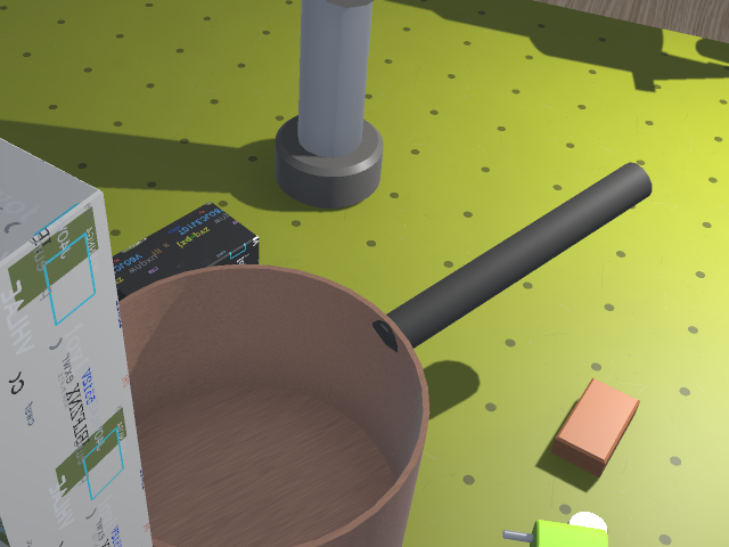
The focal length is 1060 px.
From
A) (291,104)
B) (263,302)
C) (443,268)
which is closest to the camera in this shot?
(263,302)

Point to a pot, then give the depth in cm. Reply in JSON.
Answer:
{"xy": [306, 389], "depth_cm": 59.4}

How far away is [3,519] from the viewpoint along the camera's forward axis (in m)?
0.301

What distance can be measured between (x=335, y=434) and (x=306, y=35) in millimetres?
246

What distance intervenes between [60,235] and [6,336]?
0.095 ft

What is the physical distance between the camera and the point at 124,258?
580 mm

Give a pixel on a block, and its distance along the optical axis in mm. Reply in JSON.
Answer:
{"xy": [595, 427], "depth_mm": 581}

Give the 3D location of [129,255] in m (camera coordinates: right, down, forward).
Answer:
(-0.130, -0.010, 0.582)

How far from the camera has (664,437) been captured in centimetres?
59.9

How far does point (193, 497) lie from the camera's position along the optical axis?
545mm

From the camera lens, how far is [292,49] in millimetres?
858

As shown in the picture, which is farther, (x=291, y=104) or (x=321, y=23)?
(x=291, y=104)

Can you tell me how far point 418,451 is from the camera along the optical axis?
0.464m

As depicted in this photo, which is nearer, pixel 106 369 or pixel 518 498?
pixel 106 369

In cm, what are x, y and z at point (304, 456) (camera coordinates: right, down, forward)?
(-3.2, 9.8, 56.8)

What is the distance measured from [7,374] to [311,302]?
283 mm

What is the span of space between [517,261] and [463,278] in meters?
0.031

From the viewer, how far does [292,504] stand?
1.792 feet

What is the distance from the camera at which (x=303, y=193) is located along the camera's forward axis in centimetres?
71.0
